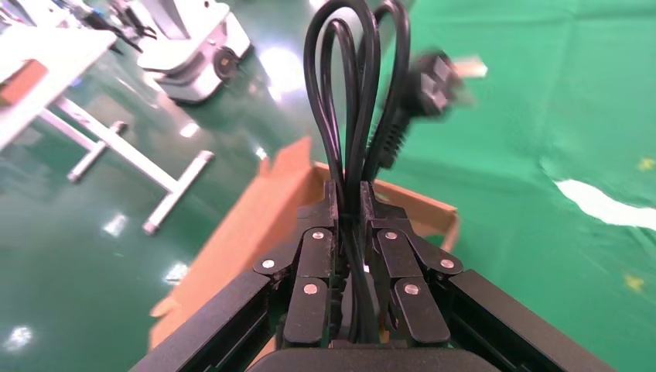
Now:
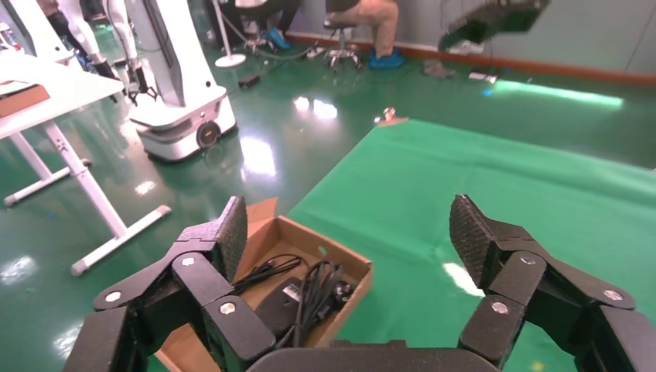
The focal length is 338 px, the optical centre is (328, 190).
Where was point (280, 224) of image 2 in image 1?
[320, 172]
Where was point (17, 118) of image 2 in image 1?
[24, 102]
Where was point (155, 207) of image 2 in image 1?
[196, 154]
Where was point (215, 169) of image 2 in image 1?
[244, 99]
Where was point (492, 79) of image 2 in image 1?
out of view
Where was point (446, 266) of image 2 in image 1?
[562, 186]
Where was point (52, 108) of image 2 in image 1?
[53, 85]
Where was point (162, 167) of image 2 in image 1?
[192, 111]
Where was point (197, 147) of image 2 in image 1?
[219, 80]
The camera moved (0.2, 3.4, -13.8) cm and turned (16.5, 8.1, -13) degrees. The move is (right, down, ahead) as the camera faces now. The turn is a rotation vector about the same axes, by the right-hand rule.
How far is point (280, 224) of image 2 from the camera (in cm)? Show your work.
Match in image 1: (320, 172)
Lens distortion: small
With the camera's turn undone = (320, 172) rotated by (-16.5, -8.1, 13) degrees = (264, 264)
Parallax in y = 264 - 224 = 40 px
Pixels from centre = 264 - 190 = 74 px
Depth = (focal length * move down - pixels from centre * move ahead) / parallax = (338 * 3.4 - 74 * (-13.8)) / 40 = (1149.2 - (-1021.2)) / 40 = 2170.4 / 40 = 54.3 cm
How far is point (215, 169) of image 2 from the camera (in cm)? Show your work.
Match in image 1: (244, 99)
Lens distortion: small
With the camera's turn undone = (244, 99) rotated by (-16.5, -8.1, 13) degrees = (208, 174)
Parallax in x = 208 - 215 = -7 px, too small to triangulate
Depth ≈ 212.8 cm
